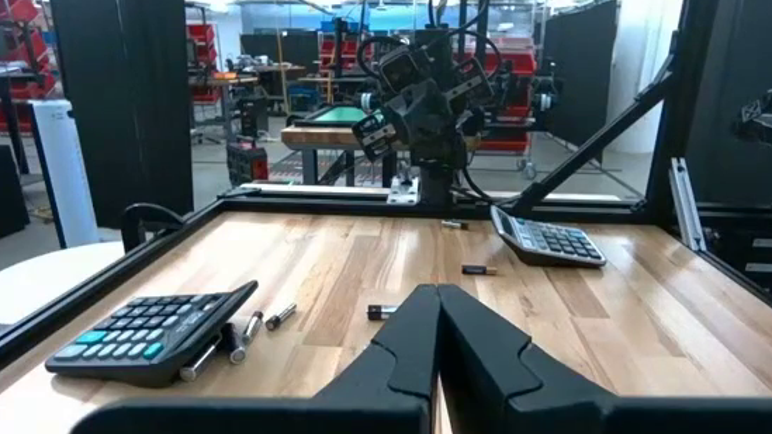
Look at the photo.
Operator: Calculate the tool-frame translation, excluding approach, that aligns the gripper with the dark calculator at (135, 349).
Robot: Go 22.4 centimetres left and 16.1 centimetres down.
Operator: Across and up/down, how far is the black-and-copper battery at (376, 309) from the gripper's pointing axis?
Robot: Shift 3.6 centimetres left and 18.1 centimetres down.
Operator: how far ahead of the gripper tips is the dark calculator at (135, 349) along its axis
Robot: It's 21.2 centimetres.
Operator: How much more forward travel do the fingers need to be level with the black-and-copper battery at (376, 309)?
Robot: Roughly 31.1 centimetres ahead of the tips.
